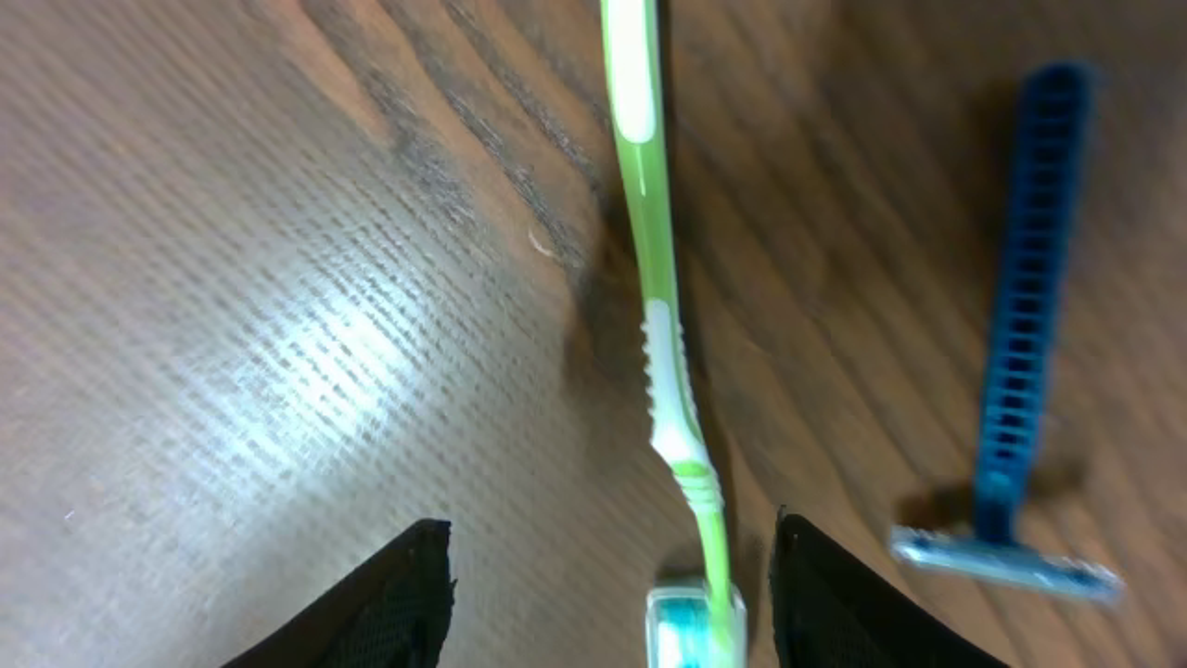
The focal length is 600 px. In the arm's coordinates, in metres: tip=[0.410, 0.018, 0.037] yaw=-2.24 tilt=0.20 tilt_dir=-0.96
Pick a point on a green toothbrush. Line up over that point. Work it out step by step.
Green toothbrush: at (650, 182)
Going straight down, the gripper lands at: (582, 423)
Error right in the image ≈ 0.014 m
Error up in the image ≈ 0.055 m
Image right, in the arm's axes = (cos(yaw), sin(yaw)) = (cos(-2.24), sin(-2.24)) = (-0.620, -0.784)
Image up, in the arm's axes = (-sin(yaw), cos(yaw)) = (0.784, -0.620)
Move = error right * image right + error up * image up = 0.014 * (-0.620, -0.784) + 0.055 * (0.784, -0.620) = (0.034, -0.045) m
New position = tip + move = (0.410, 0.018) + (0.034, -0.045) = (0.444, -0.027) m
Distance to move = sqrt(0.034^2 + (-0.045)^2) = 0.056 m
Lined up before the move (within 0.02 m)? 0.056 >= 0.02, so no
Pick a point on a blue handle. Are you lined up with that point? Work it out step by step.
Blue handle: at (1058, 104)
Going straight down, the gripper lands at: (582, 423)
Error right in the image ≈ 0.093 m
Error up in the image ≈ 0.071 m
Image right, in the arm's axes = (cos(yaw), sin(yaw)) = (cos(-2.24), sin(-2.24)) = (-0.620, -0.784)
Image up, in the arm's axes = (-sin(yaw), cos(yaw)) = (0.784, -0.620)
Move = error right * image right + error up * image up = 0.093 * (-0.620, -0.784) + 0.071 * (0.784, -0.620) = (-0.002, -0.117) m
New position = tip + move = (0.410, 0.018) + (-0.002, -0.117) = (0.408, -0.099) m
Distance to move = sqrt((-0.002)^2 + (-0.117)^2) = 0.117 m
Lined up (within 0.02 m)? 0.117 >= 0.02, so no
